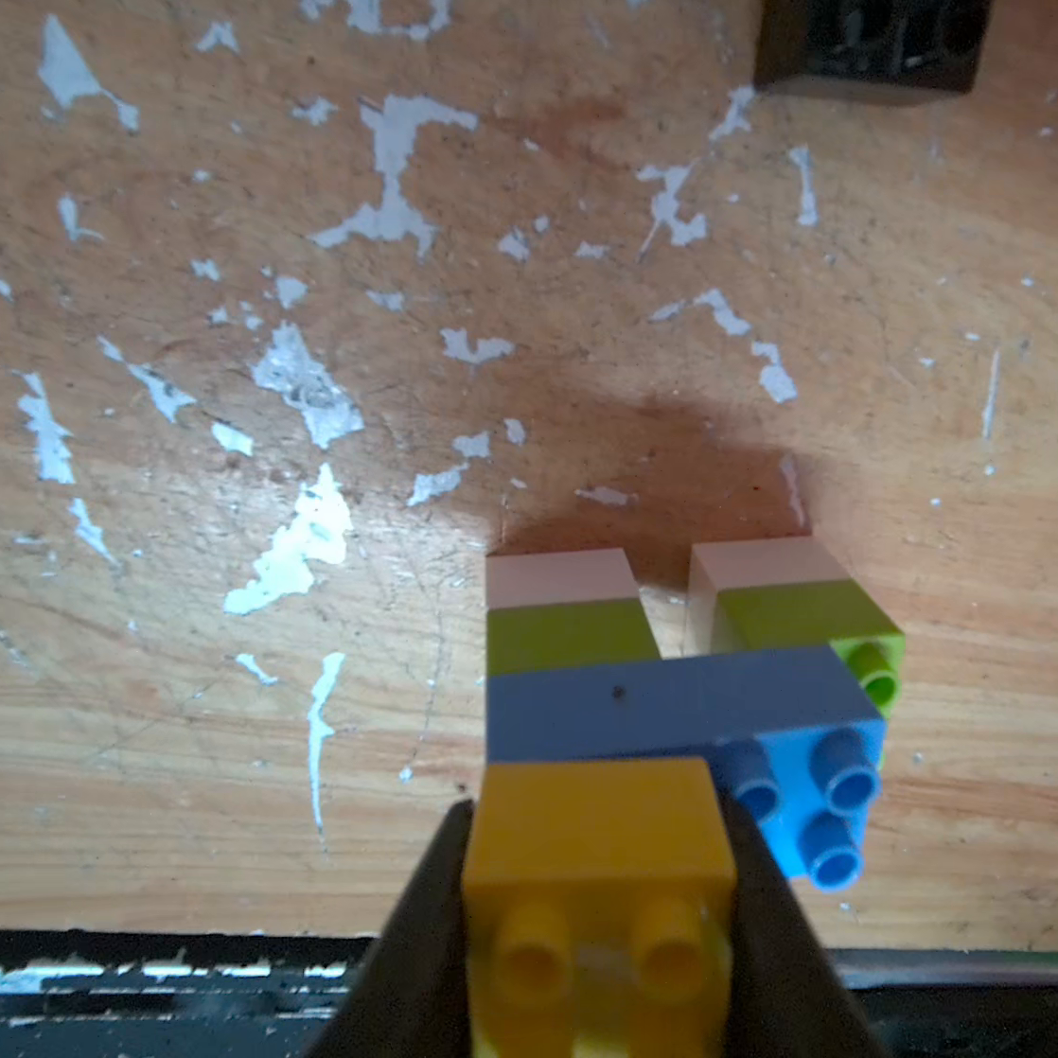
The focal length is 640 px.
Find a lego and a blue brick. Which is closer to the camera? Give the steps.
Lego: at (602, 874), depth ~ 7.0 cm
Blue brick: at (772, 713), depth ~ 9.6 cm
Compare the depths: 7.0 < 9.6
Closer to the camera: lego
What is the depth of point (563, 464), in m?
0.13
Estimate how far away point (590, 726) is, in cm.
9.4
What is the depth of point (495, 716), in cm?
9.6
